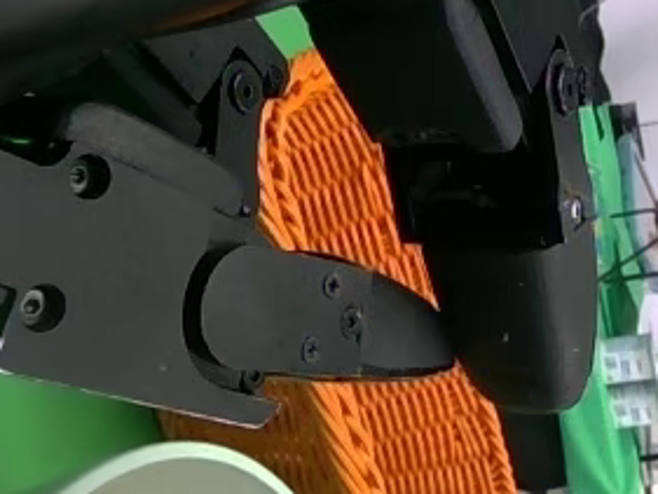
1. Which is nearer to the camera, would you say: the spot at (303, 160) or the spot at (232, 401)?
The spot at (232, 401).
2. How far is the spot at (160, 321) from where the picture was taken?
Around 11.6 centimeters.
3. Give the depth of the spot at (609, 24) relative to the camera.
Around 182.4 centimeters.
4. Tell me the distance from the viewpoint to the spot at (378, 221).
Around 46.7 centimeters.
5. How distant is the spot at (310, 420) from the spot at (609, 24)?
Around 170.5 centimeters.
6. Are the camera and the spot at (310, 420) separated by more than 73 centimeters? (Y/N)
N.
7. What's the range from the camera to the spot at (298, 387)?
Around 30.6 centimeters.
